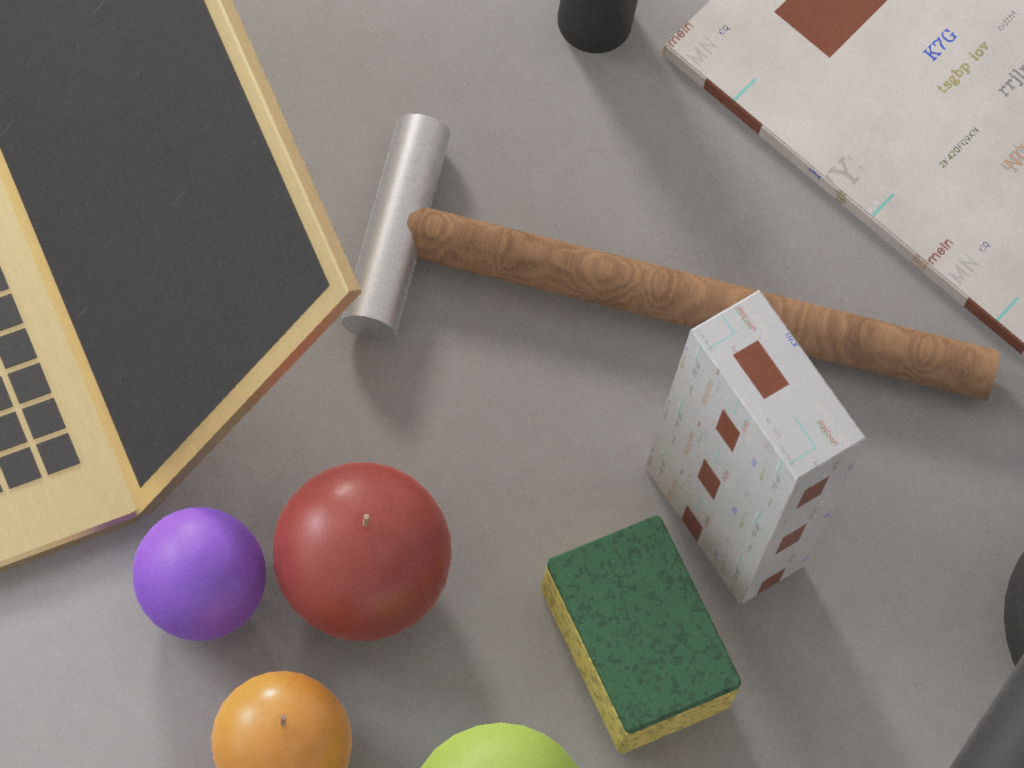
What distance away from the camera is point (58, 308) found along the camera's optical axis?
64.39 inches

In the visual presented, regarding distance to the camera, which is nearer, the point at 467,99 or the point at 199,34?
the point at 199,34

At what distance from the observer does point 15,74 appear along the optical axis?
1.64 meters

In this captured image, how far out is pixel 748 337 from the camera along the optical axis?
1.49 m

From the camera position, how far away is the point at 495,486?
5.366 feet

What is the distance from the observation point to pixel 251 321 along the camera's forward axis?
59.68 inches

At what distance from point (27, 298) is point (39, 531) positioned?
0.384ft

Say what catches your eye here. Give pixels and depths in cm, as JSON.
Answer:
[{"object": "box", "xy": [752, 446], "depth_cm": 149.4}, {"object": "hammer", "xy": [608, 278], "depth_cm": 165.3}]

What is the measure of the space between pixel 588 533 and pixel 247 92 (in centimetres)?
28.1

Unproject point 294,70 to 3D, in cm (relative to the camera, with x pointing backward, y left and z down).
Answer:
(-170.9, 10.7, -15.5)

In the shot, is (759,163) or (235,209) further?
(759,163)

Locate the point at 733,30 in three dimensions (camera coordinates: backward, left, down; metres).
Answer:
(-1.725, -0.110, -0.176)

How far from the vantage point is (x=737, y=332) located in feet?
4.88

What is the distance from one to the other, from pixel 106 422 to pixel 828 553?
34.5 centimetres

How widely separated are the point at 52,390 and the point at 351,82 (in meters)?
0.22

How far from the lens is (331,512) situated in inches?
60.90

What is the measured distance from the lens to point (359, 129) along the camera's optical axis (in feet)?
5.58
